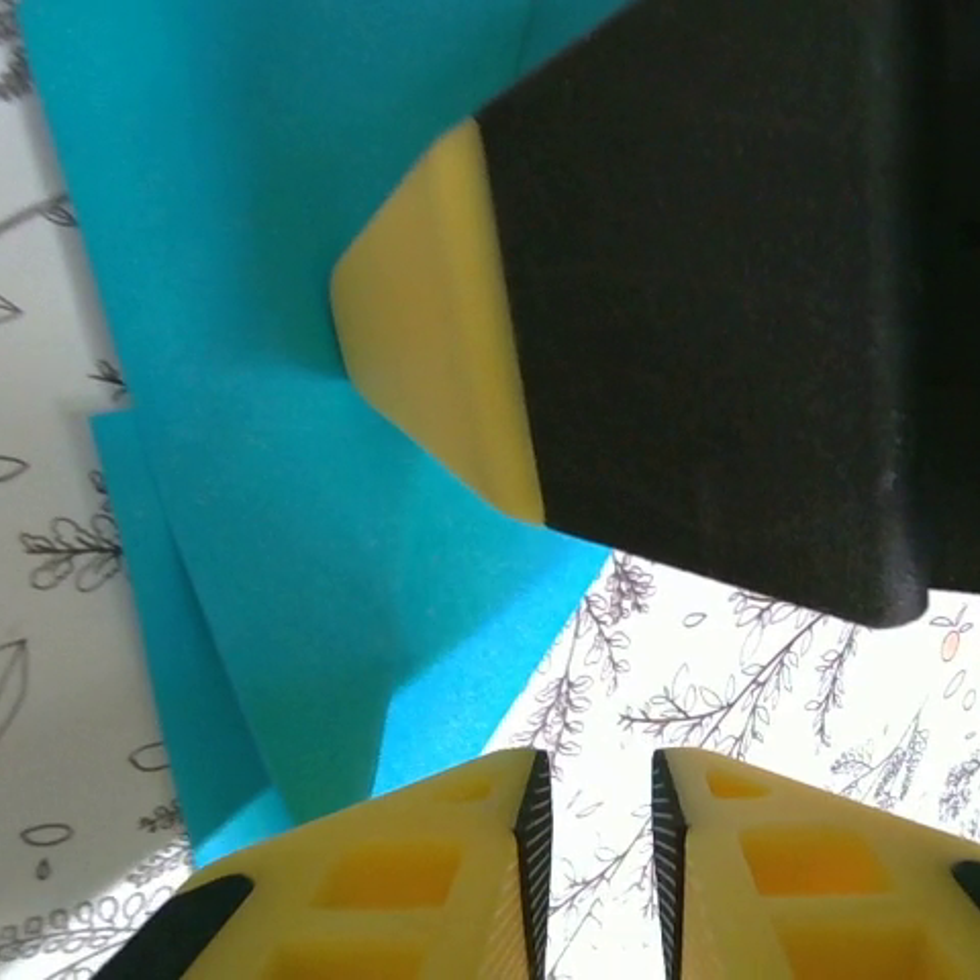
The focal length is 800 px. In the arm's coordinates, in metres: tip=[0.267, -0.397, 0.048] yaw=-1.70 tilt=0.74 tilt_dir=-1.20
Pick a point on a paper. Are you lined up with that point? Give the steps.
Paper: pixel (276, 513)
Where the gripper would land, going straight down: (471, 705)
Error right in the picture ≈ -0.026 m
Error up in the picture ≈ 0.032 m
Picture right, in the arm's axes = (cos(yaw), sin(yaw)) = (cos(-1.70), sin(-1.70)) = (-0.129, -0.992)
Picture up, in the arm's axes = (-sin(yaw), cos(yaw)) = (0.992, -0.129)
Move = error right · picture right + error up · picture up = -0.026 · (-0.129, -0.992) + 0.032 · (0.992, -0.129) = (0.035, 0.022) m
New position = tip + move = (0.267, -0.397) + (0.035, 0.022) = (0.302, -0.375) m
Length of the move = √(0.035² + 0.022²) = 0.041 m
Lined up (within 0.02 m)? 0.041 ≥ 0.02, so no
